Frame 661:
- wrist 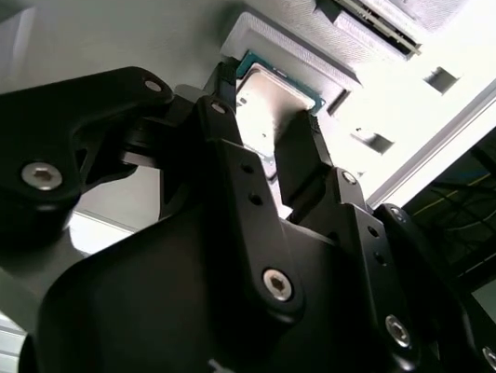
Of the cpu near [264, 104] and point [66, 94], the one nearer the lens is point [66, 94].
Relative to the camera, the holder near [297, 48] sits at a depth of 0.14 m.
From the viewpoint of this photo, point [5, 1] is 0.13 m away.
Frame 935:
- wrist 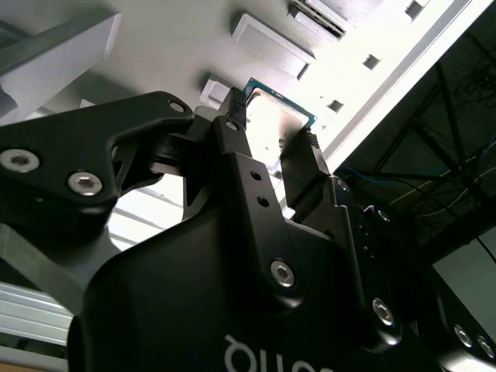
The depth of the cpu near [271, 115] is 0.15 m.
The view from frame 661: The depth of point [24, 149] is 0.07 m.
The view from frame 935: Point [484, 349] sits 0.09 m from the camera.
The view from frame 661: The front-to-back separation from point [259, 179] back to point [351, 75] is 0.06 m.
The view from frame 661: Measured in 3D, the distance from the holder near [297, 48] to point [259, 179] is 0.07 m.
